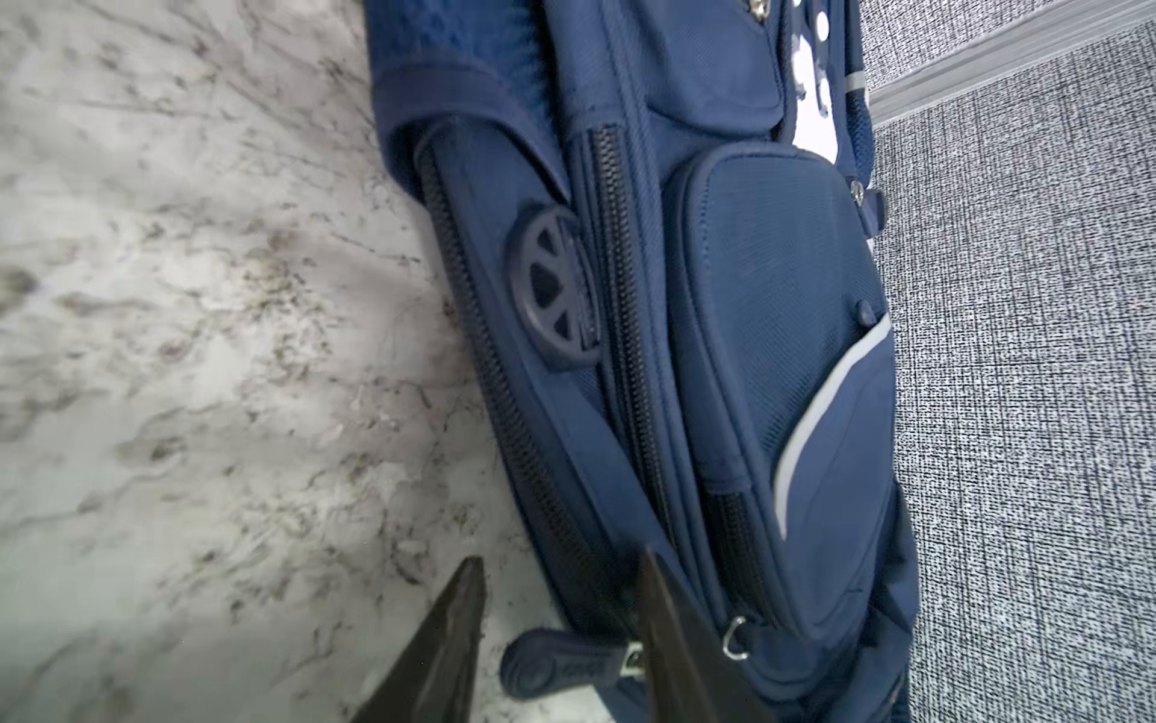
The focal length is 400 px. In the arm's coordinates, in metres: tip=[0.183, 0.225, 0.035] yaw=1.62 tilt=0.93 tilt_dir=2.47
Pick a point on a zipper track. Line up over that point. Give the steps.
Zipper track: pixel (628, 359)
Spot straight below the gripper: (568, 585)
Offset right in the image ≈ 0.004 m
Offset up in the image ≈ 0.049 m
Image right, in the arm's axes = (cos(yaw), sin(yaw)) = (cos(1.62), sin(1.62)) = (-0.049, 0.999)
Image up, in the arm's axes = (-sin(yaw), cos(yaw)) = (-0.999, -0.049)
Move = offset right × image right + offset up × image up = 0.004 × (-0.049, 0.999) + 0.049 × (-0.999, -0.049) = (-0.049, 0.002) m
New position = tip + move = (0.183, 0.225) + (-0.049, 0.002) = (0.134, 0.227) m
Distance to move = √((-0.049)² + 0.002²) = 0.049 m
Lined up before the move (within 0.02 m)? 0.049 ≥ 0.02, so no
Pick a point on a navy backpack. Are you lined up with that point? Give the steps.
Navy backpack: pixel (632, 152)
Spot straight below the gripper: (568, 585)
Offset right in the image ≈ -0.001 m
Offset up in the image ≈ 0.092 m
Image right, in the arm's axes = (cos(yaw), sin(yaw)) = (cos(1.62), sin(1.62)) = (-0.049, 0.999)
Image up, in the arm's axes = (-sin(yaw), cos(yaw)) = (-0.999, -0.049)
Move = offset right × image right + offset up × image up = -0.001 × (-0.049, 0.999) + 0.092 × (-0.999, -0.049) = (-0.092, -0.006) m
New position = tip + move = (0.183, 0.225) + (-0.092, -0.006) = (0.091, 0.219) m
Distance to move = √((-0.092)² + (-0.006)²) = 0.092 m
Lined up (within 0.02 m)? 0.092 ≥ 0.02, so no
